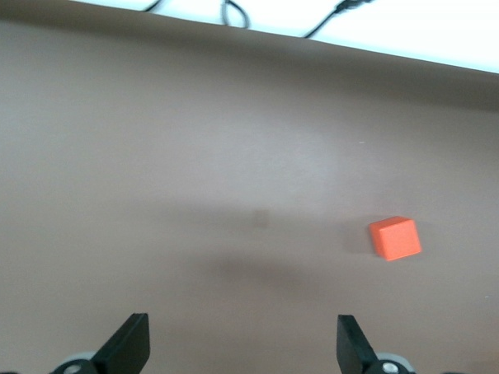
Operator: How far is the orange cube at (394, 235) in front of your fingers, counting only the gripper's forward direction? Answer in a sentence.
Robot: To be level with the orange cube at (394, 235), the gripper must still advance 0.287 metres.
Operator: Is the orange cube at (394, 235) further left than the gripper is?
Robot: nope
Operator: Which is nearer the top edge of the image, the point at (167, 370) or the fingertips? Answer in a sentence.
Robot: The fingertips are closer to the top edge than the point at (167, 370).
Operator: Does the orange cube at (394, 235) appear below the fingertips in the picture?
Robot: Nope.
